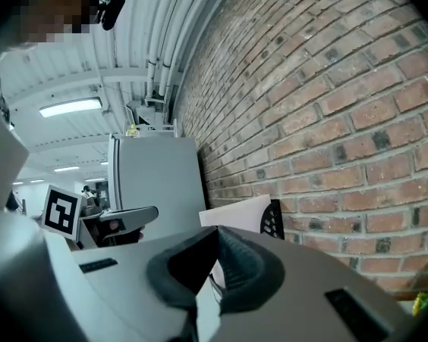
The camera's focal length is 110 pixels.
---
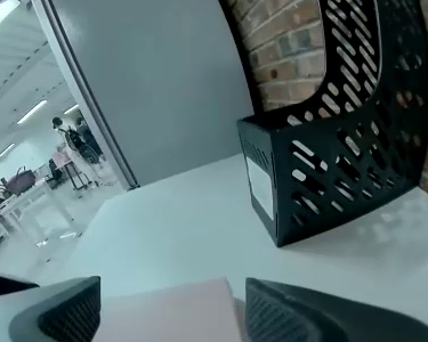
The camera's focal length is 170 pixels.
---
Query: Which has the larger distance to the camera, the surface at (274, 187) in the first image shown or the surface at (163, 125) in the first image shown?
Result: the surface at (163, 125) in the first image shown
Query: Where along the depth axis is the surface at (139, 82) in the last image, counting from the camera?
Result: 488 mm
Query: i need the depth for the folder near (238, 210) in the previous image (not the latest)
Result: 287 mm
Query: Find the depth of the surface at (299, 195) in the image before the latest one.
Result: 280 mm
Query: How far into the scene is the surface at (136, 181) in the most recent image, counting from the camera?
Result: 605 mm
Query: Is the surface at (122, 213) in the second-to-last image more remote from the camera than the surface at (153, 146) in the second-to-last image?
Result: nope
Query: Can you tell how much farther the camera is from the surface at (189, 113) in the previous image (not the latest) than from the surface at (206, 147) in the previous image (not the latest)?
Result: 277 mm
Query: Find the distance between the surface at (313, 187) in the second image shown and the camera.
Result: 158 mm
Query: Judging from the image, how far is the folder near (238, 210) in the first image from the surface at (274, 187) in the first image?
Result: 164 mm
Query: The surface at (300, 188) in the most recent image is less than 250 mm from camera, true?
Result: yep
